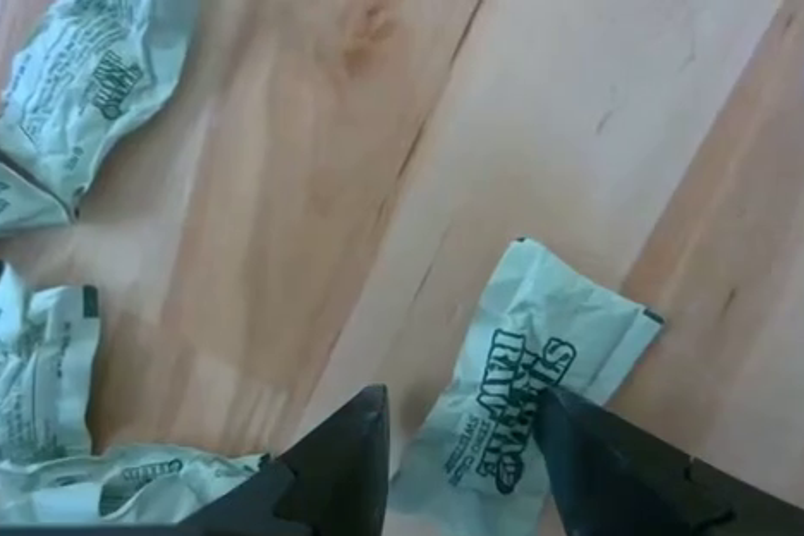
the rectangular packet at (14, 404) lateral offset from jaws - 0.092 m to the left.
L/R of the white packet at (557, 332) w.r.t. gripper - Right.
